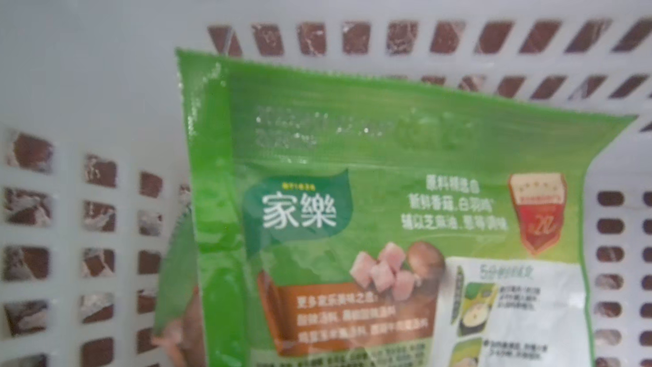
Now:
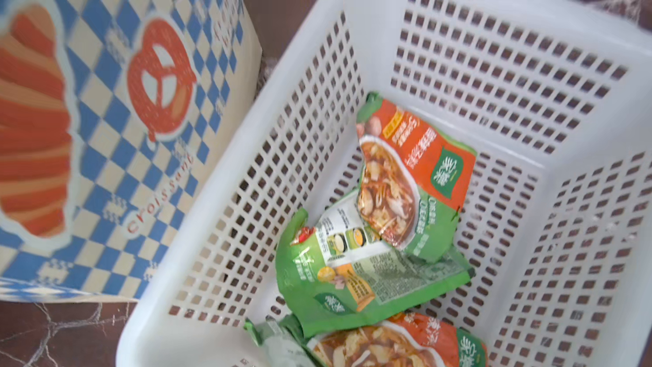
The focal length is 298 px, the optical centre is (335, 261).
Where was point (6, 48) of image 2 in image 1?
out of view
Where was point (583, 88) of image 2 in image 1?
out of view
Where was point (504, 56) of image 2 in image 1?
out of view
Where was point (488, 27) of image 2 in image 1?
out of view
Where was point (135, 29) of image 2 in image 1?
out of view
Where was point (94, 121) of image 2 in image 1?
out of view
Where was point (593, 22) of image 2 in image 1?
out of view
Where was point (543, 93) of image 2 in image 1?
out of view
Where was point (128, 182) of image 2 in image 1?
out of view
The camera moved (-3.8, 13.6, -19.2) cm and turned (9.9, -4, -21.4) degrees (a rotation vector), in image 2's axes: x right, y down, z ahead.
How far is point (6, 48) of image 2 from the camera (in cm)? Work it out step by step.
In image 1: out of view, so can't triangulate
Estimated depth: about 9.1 cm
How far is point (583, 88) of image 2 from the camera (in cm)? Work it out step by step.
In image 1: out of view, so can't triangulate
Estimated depth: about 22.6 cm
